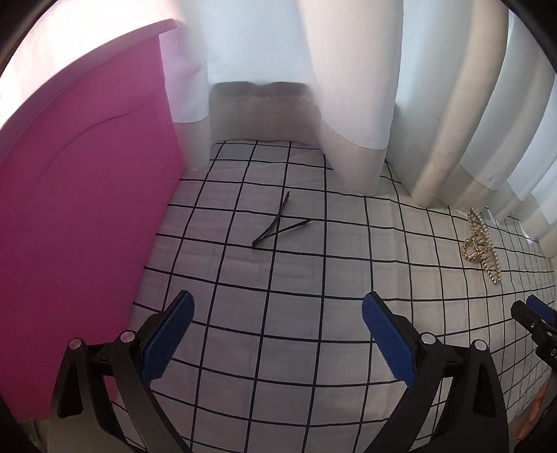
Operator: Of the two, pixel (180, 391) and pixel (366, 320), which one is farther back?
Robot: pixel (180, 391)
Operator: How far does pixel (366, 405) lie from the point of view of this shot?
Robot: 4.9 inches
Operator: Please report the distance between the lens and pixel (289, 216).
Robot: 8.5 inches
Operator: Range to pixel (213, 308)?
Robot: 6.7 inches
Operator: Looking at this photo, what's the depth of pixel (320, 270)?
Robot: 7.4 inches
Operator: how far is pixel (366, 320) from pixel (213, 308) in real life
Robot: 4.9 inches
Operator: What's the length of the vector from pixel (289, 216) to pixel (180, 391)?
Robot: 7.8 inches
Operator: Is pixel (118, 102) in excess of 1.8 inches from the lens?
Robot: yes
